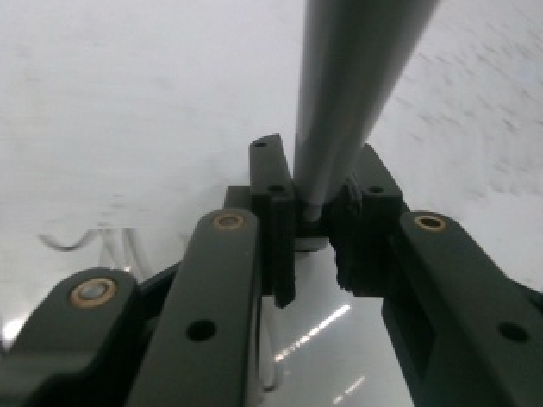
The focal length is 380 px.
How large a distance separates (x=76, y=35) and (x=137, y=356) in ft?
0.315

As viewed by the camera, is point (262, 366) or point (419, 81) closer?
point (262, 366)

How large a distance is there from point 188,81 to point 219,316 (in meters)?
0.087

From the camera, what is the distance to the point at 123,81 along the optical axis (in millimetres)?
113

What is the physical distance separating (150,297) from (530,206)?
0.167 metres

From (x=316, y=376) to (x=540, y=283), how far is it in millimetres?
111

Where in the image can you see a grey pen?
(349, 100)

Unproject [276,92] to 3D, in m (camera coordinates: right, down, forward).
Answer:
(0.002, -0.039, 0.132)

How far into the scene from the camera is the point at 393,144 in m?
0.145

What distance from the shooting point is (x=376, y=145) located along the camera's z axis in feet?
0.464

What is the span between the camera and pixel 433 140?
0.154 m

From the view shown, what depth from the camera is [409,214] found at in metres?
0.082

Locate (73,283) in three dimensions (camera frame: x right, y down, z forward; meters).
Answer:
(-0.034, 0.014, 0.065)

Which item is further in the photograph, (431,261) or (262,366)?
(262,366)

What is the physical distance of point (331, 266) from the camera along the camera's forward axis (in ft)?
0.366

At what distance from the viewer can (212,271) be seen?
0.212ft

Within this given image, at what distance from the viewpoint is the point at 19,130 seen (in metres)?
0.099

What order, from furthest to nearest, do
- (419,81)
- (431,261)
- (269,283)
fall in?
(419,81) → (269,283) → (431,261)
